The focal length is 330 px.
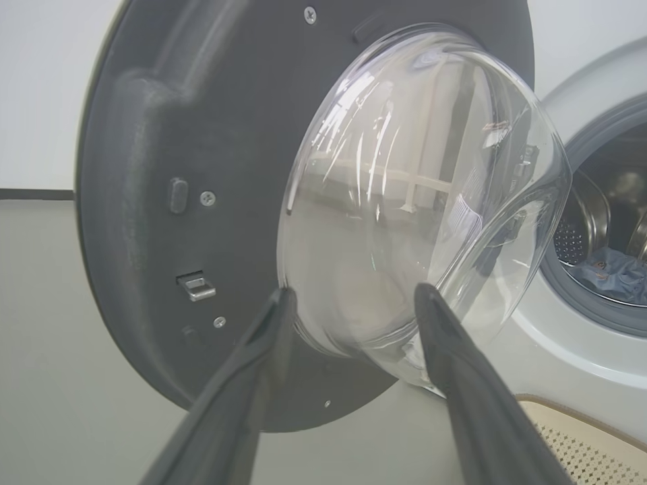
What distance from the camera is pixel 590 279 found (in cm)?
48.7

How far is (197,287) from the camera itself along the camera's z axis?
157 mm

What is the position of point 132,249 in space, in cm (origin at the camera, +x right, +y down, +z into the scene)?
(-7.5, 0.3, 13.8)

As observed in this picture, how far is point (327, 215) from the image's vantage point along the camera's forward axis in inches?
6.97

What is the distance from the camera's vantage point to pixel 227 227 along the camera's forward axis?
0.16 metres

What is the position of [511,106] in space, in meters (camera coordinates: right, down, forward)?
(0.126, -0.092, 0.203)

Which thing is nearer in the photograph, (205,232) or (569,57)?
(205,232)

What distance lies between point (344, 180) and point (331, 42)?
0.07 metres

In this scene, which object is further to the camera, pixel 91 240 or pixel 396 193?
pixel 396 193

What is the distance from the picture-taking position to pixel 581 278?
19.45 inches

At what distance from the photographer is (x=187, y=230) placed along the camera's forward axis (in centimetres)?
14.7

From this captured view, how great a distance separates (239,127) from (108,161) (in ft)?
0.17

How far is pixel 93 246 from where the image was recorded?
137mm

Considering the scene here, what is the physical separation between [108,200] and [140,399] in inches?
24.84

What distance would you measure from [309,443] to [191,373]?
0.48 meters

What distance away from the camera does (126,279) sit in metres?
0.14

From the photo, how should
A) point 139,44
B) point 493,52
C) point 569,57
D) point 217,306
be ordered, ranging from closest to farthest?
point 139,44, point 217,306, point 493,52, point 569,57

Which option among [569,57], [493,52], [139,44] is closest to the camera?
[139,44]

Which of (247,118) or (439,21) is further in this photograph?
(439,21)

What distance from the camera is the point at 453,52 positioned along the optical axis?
0.580ft

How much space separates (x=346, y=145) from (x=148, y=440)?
610 mm

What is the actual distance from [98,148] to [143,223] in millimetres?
31

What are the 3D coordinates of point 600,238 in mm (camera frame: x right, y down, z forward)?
(596, -8, 629)
